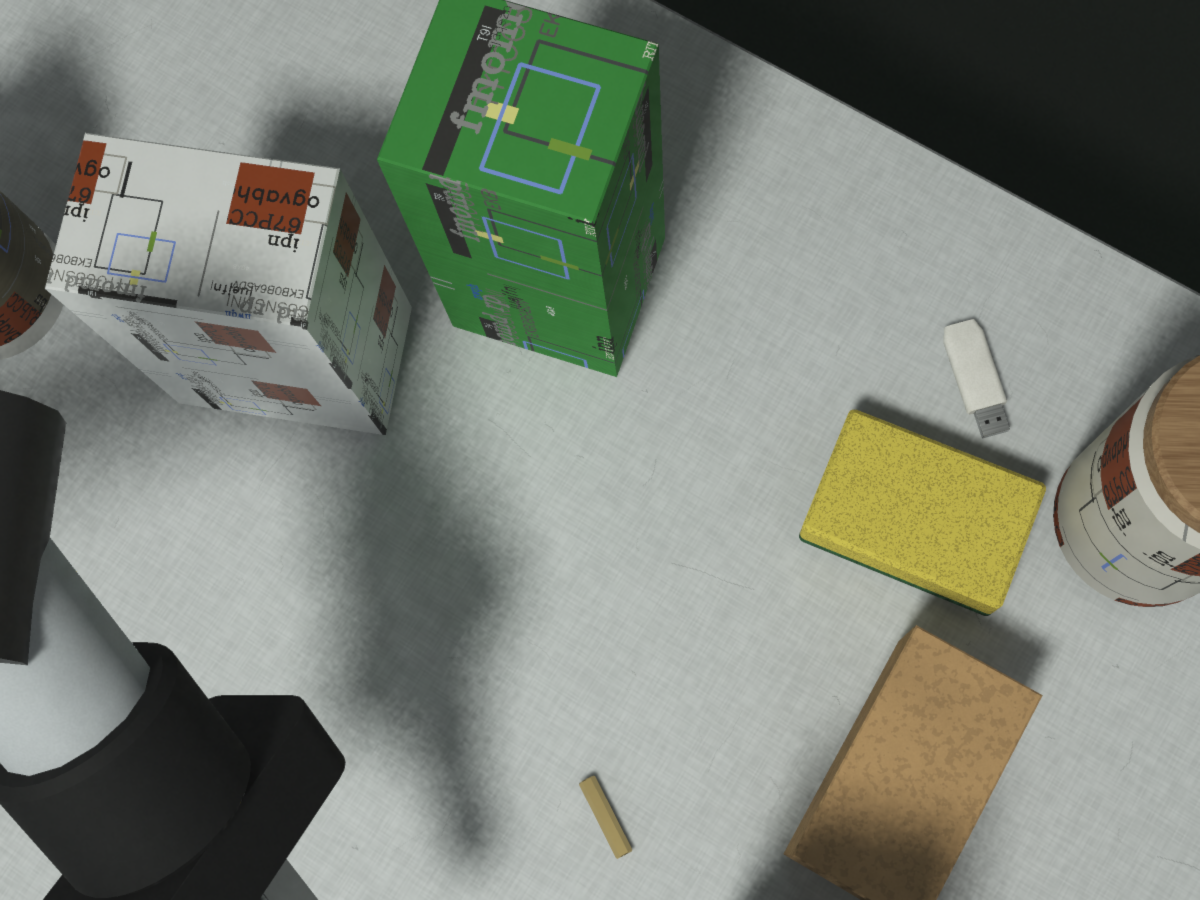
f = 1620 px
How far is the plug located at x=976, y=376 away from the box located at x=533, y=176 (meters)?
It's about 0.253 m.
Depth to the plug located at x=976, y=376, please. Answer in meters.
0.705 m or so.
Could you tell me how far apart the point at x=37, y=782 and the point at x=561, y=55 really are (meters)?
They're about 0.288 m apart.
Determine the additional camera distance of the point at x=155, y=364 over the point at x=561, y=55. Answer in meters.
About 0.107 m.
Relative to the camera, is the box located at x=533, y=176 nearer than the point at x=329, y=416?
yes
